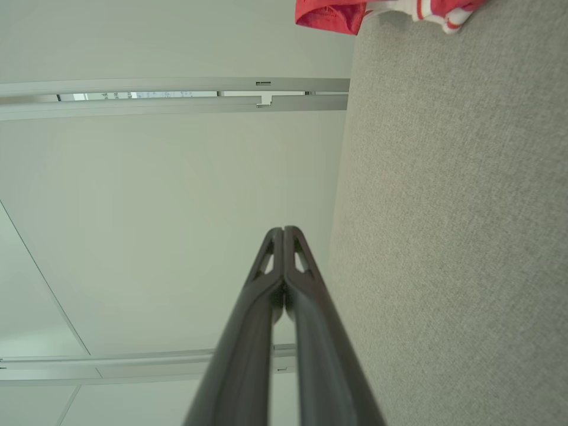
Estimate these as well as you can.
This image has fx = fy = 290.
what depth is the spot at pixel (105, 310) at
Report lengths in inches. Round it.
40 in
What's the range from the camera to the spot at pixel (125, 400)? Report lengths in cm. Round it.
113 cm
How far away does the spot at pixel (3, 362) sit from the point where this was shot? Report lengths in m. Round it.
1.09 m
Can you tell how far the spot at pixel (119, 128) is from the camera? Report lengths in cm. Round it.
70 cm
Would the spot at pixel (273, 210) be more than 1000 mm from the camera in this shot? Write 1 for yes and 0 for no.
0
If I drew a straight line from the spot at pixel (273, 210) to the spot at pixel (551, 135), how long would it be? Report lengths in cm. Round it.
75 cm
